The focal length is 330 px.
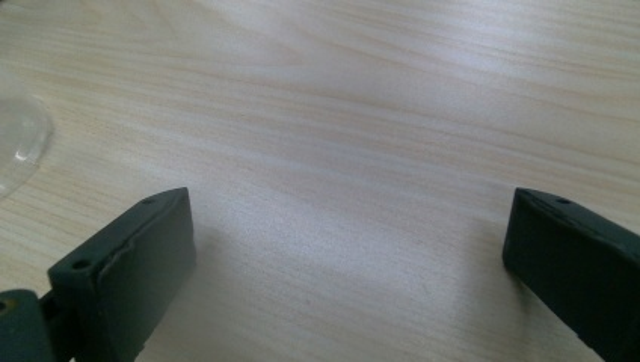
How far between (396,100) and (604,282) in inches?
3.63

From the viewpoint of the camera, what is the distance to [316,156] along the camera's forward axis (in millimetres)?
123

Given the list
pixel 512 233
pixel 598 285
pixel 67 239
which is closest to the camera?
pixel 598 285

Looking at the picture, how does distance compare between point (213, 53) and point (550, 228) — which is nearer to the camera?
point (550, 228)

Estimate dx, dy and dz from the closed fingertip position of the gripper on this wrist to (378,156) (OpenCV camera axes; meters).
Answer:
(0.013, -0.016, 0.010)

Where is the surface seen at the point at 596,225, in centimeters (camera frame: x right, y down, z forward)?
(5.6, 0.9, 6.6)

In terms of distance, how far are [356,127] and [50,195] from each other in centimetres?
11.6

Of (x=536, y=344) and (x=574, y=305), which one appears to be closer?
(x=574, y=305)

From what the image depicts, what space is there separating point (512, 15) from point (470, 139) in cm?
7.8

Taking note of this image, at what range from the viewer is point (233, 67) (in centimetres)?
14.3

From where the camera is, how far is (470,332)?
9.6cm

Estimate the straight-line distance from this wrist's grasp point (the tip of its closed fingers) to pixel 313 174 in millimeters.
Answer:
16

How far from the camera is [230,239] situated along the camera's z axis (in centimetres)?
11.0

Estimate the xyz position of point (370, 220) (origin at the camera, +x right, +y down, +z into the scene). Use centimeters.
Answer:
(1.7, 1.4, 11.1)

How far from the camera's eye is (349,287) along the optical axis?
102 millimetres

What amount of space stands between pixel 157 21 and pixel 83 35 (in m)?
0.035

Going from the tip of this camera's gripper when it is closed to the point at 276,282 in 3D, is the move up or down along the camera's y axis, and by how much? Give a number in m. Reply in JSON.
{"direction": "down", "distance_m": 0.026}

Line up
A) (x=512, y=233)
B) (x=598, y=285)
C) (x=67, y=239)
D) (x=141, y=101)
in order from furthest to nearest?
1. (x=141, y=101)
2. (x=67, y=239)
3. (x=512, y=233)
4. (x=598, y=285)

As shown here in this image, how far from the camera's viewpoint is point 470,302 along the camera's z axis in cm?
10.0

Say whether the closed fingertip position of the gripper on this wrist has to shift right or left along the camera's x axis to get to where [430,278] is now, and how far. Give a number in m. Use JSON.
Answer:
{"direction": "right", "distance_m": 0.026}

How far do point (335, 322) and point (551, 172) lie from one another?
94 millimetres

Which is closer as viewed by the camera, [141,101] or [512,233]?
[512,233]

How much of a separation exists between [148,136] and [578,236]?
0.138 metres

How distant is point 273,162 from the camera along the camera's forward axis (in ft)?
0.401

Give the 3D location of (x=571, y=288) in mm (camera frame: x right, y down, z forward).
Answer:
(53, 23, 69)

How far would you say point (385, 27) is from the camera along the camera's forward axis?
0.153 m

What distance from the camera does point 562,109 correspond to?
0.430ft
